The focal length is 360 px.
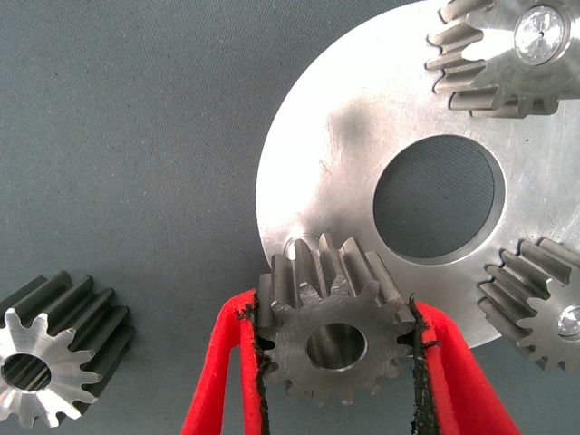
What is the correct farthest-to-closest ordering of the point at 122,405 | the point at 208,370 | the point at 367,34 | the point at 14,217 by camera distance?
the point at 122,405 → the point at 14,217 → the point at 367,34 → the point at 208,370

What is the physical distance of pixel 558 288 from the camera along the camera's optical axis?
0.119m

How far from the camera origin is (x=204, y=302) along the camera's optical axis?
5.98 inches

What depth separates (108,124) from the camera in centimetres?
12.9

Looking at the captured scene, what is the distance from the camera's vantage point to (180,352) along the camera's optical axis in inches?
6.27

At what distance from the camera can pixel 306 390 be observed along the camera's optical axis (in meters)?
0.090

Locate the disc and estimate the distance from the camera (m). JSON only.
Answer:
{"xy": [345, 145], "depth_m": 0.128}

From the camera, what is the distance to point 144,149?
0.434 ft

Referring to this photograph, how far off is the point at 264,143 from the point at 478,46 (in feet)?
0.244

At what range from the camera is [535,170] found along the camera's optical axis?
133mm

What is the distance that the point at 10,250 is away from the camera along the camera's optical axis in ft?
0.465

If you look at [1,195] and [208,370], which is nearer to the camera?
[208,370]

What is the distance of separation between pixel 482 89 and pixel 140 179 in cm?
12.2

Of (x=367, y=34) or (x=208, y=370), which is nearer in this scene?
(x=208, y=370)

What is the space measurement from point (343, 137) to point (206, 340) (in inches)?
4.16

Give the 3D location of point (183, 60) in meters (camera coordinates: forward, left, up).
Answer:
(0.124, 0.040, 0.057)

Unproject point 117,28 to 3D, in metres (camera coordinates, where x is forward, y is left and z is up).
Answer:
(0.120, 0.061, 0.067)

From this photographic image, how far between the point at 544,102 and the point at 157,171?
0.129m

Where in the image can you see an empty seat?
[292,246]

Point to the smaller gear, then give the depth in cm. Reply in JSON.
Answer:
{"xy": [330, 344], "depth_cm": 9.1}
